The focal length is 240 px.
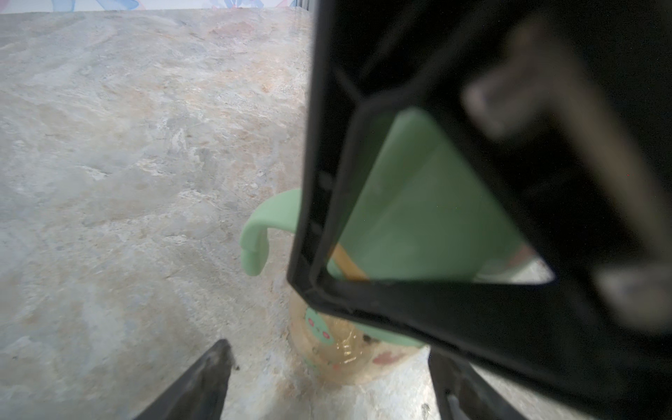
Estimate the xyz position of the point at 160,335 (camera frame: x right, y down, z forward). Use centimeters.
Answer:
(-9.6, 6.4, 13.2)

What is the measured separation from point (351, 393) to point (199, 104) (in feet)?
0.986

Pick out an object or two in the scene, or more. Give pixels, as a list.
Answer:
- cap [417, 203]

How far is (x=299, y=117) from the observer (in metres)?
0.299

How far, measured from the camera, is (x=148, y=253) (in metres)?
0.158

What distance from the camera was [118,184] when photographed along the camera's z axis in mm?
185

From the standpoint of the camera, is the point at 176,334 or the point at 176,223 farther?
the point at 176,223

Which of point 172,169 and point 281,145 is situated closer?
point 172,169

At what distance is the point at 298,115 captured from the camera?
0.990 feet

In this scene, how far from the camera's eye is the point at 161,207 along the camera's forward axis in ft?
0.593

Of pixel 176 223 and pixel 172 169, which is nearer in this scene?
pixel 176 223

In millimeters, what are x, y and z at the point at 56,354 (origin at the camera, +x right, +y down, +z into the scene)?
(-139, 67, 118)

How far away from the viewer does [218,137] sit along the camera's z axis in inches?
9.60

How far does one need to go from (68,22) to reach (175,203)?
357 mm

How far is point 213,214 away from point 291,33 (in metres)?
0.463

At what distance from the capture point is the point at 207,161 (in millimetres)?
220

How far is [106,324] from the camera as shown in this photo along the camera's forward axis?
0.130 m

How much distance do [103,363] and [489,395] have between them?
0.563 ft
